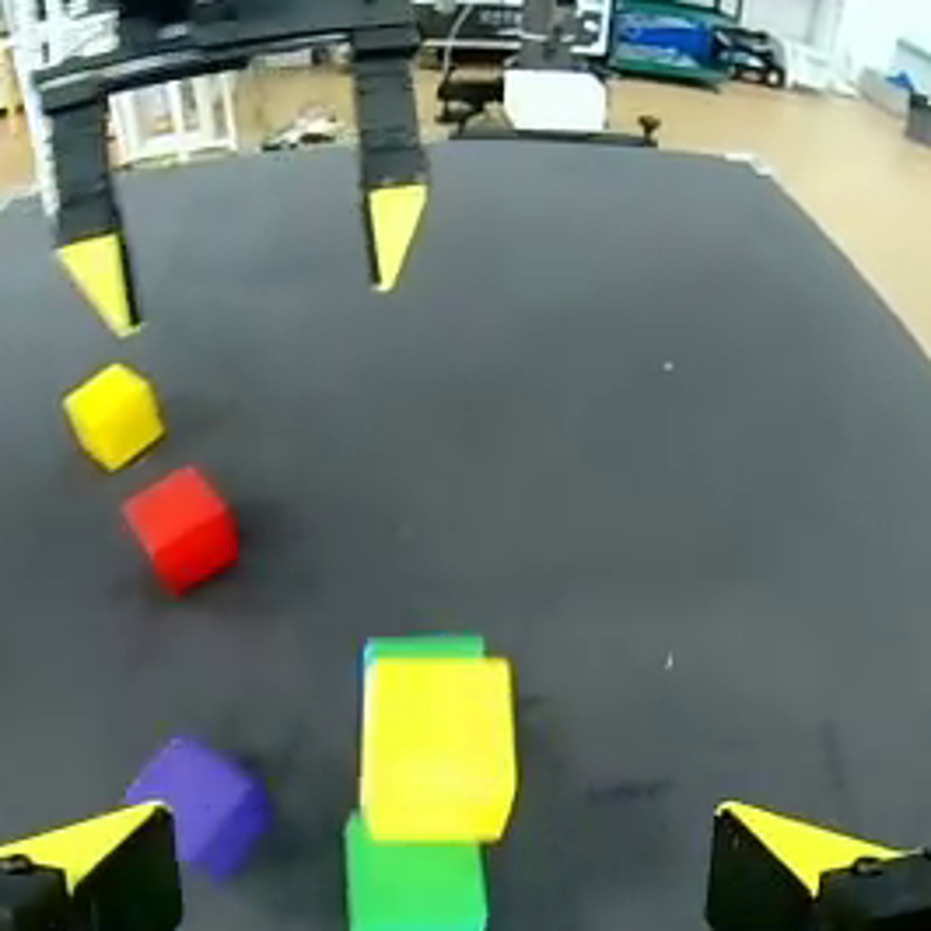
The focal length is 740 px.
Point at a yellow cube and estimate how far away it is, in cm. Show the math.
Pixel: (435, 719)
Edges: (439, 659), (439, 841)
Apparent size = 841 − 659 = 182 px
Actual size ≈ 3.9 cm
Depth = focal length × actual size ÷ apparent size = 740 × 3.9 ÷ 182 = 15.9 cm
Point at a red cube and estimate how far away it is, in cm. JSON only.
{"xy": [180, 519], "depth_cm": 25.7}
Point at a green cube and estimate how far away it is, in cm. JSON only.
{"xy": [414, 894], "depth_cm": 15.4}
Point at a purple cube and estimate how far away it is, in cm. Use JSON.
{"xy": [218, 806], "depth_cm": 19.3}
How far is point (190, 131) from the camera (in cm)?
240.4
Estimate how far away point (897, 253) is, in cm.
214.0
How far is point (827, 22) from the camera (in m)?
3.306
